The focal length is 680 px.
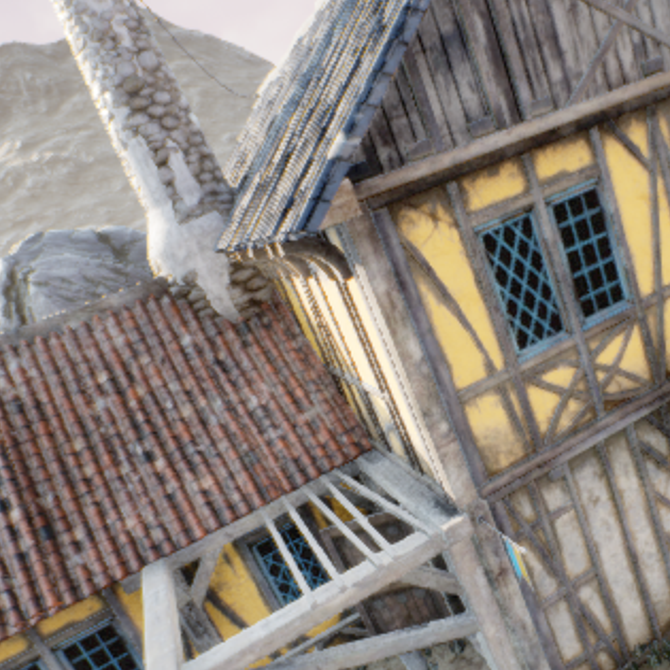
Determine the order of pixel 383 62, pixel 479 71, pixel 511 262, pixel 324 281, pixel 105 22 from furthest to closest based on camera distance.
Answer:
pixel 105 22 > pixel 324 281 > pixel 511 262 > pixel 479 71 > pixel 383 62

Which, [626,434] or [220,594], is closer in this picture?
[626,434]

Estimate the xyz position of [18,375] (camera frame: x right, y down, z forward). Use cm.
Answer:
(-395, 60, 978)

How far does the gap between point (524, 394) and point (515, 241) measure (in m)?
1.44

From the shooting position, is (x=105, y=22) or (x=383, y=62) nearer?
(x=383, y=62)

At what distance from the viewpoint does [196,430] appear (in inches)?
366

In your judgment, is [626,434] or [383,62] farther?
[626,434]

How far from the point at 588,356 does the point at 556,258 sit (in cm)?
104

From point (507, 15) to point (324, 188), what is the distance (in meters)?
2.37

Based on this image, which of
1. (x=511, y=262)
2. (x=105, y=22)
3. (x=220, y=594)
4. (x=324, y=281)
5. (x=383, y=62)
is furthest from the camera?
(x=105, y=22)

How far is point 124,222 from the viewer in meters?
73.9

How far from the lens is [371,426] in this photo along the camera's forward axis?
8.52m

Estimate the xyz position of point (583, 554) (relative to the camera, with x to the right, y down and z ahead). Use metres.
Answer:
(2.65, 2.34, 6.71)

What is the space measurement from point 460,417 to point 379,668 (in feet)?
16.1

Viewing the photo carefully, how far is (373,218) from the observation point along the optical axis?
5828 mm

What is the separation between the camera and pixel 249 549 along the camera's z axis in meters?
8.96

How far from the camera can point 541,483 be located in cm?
650

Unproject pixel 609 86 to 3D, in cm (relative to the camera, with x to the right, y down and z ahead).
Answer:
(249, -223, 603)

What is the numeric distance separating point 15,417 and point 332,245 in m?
5.46

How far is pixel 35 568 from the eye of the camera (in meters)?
8.25

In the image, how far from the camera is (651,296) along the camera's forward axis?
6604 mm

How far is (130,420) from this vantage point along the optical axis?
946cm

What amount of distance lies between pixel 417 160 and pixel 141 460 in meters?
5.57
